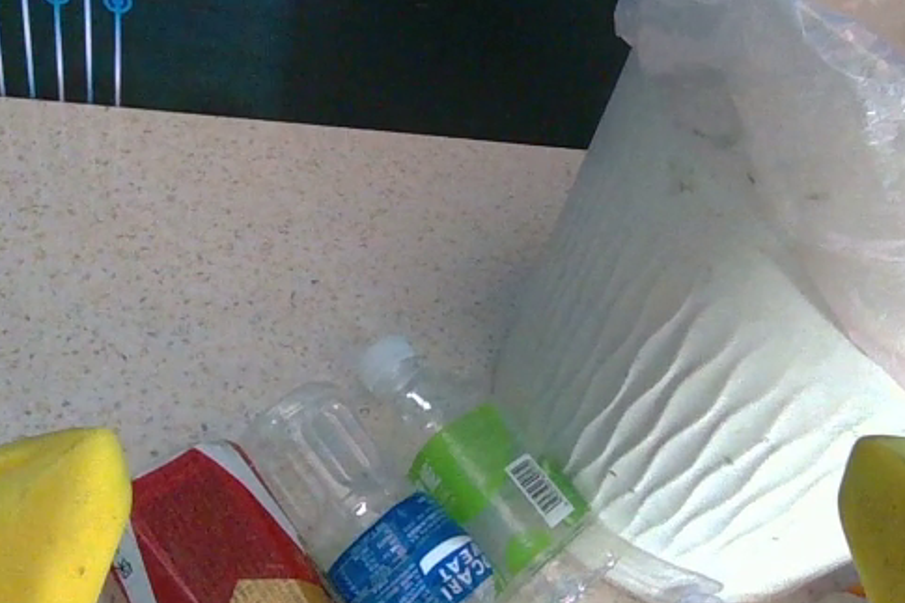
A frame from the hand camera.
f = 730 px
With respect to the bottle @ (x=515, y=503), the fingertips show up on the left side of the frame.
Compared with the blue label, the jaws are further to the right in the image.
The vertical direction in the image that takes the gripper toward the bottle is down.
